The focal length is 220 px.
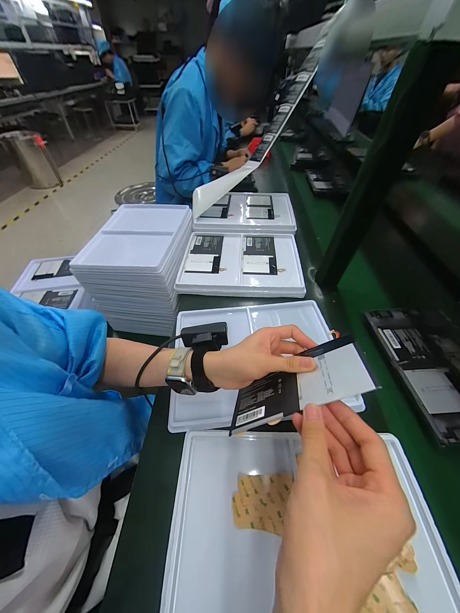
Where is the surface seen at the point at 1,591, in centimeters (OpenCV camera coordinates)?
(-15.5, 19.4, 14.7)

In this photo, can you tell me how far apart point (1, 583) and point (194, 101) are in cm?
106.3

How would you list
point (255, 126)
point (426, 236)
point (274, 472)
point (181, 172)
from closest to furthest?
point (274, 472) < point (181, 172) < point (426, 236) < point (255, 126)

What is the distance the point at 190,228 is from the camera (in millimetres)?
694

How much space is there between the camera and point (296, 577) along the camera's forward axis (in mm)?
130

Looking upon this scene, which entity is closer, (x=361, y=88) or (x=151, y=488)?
(x=151, y=488)

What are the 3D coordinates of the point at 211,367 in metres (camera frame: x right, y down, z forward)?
(-0.024, 0.080, 0.281)

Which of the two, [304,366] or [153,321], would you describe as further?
[153,321]

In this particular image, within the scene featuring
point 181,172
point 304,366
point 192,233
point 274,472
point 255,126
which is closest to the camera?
point 304,366

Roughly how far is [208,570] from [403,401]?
385 millimetres

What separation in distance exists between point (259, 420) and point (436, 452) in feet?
1.005

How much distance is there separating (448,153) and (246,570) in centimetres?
189.7

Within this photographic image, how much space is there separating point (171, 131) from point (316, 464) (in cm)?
98.5

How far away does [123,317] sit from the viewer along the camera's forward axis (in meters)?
0.689

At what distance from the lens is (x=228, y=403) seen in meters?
0.371

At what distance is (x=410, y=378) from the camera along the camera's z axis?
0.389 metres

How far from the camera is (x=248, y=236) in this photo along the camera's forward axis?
2.223 ft

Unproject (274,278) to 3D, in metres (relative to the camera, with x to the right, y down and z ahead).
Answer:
(0.114, -0.074, 0.557)

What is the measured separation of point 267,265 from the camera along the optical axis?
1.907 ft

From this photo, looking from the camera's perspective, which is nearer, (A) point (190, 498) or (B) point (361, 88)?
(A) point (190, 498)

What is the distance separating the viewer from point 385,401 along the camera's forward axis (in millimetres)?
401

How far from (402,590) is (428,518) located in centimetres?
8.3

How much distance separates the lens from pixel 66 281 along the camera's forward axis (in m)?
0.753
